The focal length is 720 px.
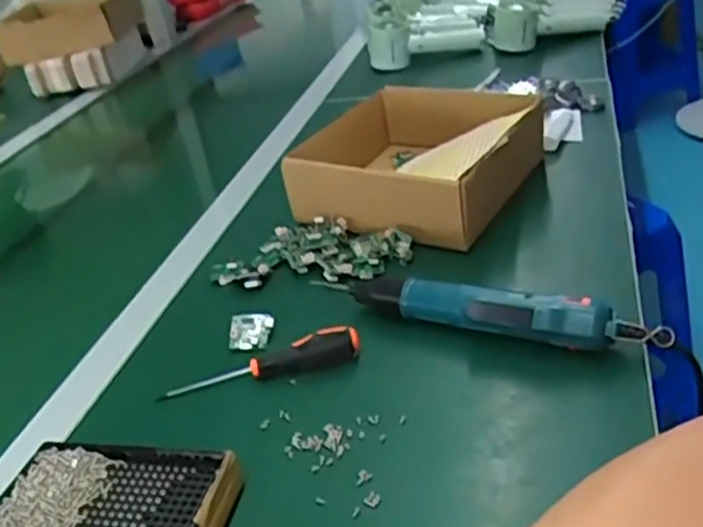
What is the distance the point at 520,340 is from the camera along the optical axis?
0.512m

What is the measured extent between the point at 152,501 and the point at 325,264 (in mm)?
266

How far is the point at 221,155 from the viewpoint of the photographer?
1.775 metres

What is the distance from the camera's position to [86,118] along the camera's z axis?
4.535 feet

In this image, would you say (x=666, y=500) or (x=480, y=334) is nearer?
(x=666, y=500)

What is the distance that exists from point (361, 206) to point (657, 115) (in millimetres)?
2243

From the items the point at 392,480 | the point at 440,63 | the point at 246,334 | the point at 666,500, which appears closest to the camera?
the point at 666,500

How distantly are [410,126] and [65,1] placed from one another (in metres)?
0.981

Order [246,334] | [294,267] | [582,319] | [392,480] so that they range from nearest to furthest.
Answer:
[392,480] < [582,319] < [246,334] < [294,267]

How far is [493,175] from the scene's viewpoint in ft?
2.109

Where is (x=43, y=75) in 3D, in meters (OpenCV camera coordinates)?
(-0.542, -0.331, 1.310)

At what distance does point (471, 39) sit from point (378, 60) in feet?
0.513

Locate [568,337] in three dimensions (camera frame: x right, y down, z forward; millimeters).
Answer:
(148, 51, 483)

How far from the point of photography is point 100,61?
1.317 meters

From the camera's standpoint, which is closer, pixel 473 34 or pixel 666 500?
pixel 666 500

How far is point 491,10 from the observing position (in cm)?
130.5

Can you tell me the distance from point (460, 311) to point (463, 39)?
752 millimetres

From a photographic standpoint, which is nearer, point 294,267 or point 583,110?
point 294,267

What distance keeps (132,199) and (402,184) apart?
48.06 inches

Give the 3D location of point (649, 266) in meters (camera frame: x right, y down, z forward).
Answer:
(0.493, 0.005, 1.163)

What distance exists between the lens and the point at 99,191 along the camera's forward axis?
5.485 feet

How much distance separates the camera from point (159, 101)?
1.627 metres

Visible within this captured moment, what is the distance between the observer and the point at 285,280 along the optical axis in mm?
644
